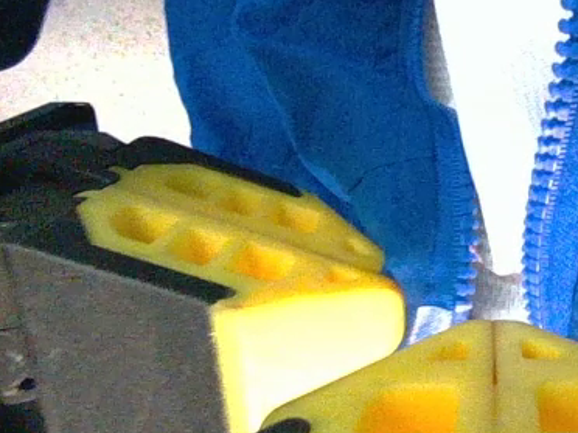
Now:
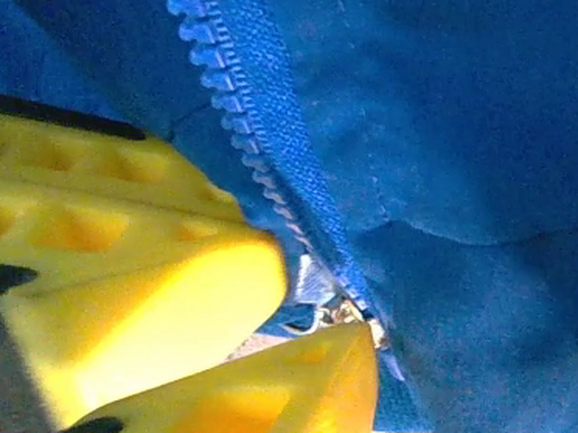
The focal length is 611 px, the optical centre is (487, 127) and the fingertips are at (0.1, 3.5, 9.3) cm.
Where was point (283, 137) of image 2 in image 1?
[566, 208]
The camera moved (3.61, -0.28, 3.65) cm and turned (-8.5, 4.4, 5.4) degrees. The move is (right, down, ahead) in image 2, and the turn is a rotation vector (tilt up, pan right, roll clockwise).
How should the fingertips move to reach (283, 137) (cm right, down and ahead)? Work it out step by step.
In image 1: (566, 208)
Lens distortion: small
Corrected for the turn = (566, 208) rotated by (8.5, -4.4, -5.4) degrees = (521, 111)
Shift in x = 521 - 283 = 238 px
Pixels from centre = 521 - 487 = 34 px
Depth = (focal length * move right - pixels from centre * move ahead) / shift = (611 * 3.61 - 34 * 3.65) / 238 = (2205.71 - 124.1) / 238 = 2081.61 / 238 = 8.7 cm
Right of the camera = (x - centre x) * depth / focal length = (283 - 487) * 8.7 / 611 = -2.9 cm
Down from the camera = (y - centre y) * depth / focal length = (137 - 127) * 8.7 / 611 = 0.1 cm
From the fingertips = (right, down, depth) - fingertips = (-2.9, 0.1, 8.7) - (0.1, 3.5, 9.3) = (-3.0, -3.4, -0.6) cm
Between the fingers? no
